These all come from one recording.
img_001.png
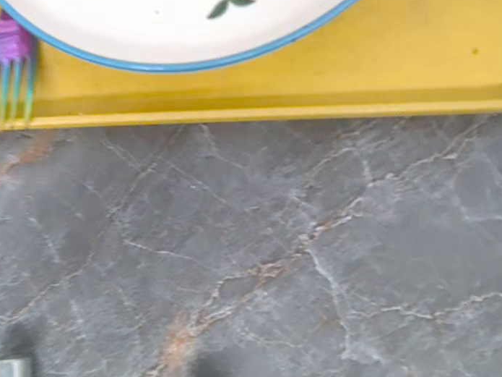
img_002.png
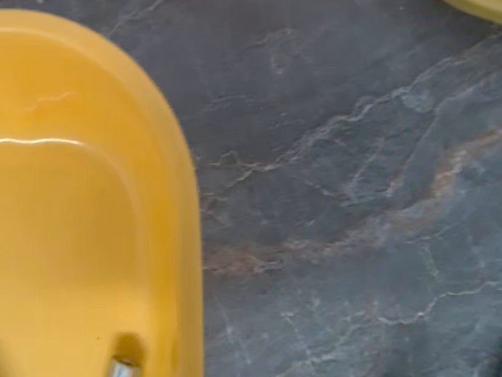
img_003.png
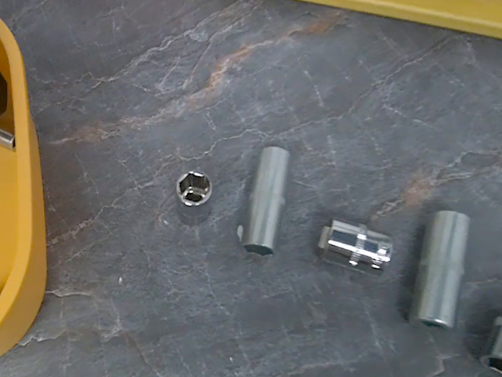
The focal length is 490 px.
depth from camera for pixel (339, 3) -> 11 inches
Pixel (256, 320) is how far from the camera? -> 9 inches
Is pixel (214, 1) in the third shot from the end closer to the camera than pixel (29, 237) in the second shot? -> no
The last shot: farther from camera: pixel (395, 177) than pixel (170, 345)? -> yes
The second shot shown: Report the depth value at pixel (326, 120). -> 8 inches
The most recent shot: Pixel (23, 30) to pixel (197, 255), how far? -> 7 inches
